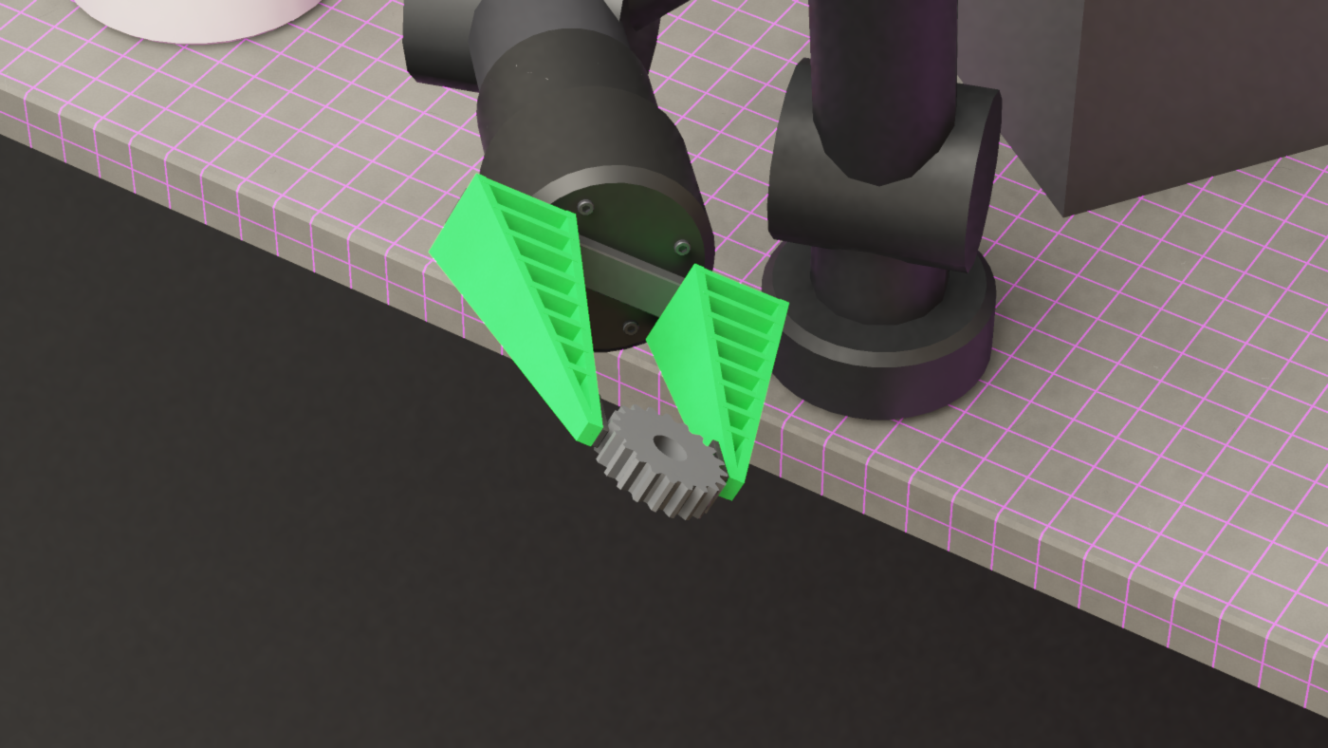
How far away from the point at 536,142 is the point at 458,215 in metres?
0.047

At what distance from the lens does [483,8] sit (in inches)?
49.47

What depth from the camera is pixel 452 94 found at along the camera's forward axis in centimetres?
157.8

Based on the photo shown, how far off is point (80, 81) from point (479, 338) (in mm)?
217

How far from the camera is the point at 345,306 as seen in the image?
2.760m

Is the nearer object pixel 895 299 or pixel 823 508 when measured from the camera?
pixel 895 299

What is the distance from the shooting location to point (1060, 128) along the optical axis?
1.500 m

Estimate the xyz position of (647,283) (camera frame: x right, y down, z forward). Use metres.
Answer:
(-0.005, -0.027, 1.150)

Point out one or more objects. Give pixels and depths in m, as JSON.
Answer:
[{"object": "gear", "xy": [661, 462], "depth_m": 1.055}]

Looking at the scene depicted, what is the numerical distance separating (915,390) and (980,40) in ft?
0.647

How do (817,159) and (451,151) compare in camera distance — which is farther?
(451,151)

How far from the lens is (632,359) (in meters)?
1.463

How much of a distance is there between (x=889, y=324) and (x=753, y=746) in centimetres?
106.2

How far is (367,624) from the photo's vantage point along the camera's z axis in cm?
253.1

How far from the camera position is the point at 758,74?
1.588 metres

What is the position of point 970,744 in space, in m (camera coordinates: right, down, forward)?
(0.199, 0.240, 2.455)

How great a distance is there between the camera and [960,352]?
1423 mm

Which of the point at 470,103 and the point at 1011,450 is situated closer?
the point at 1011,450
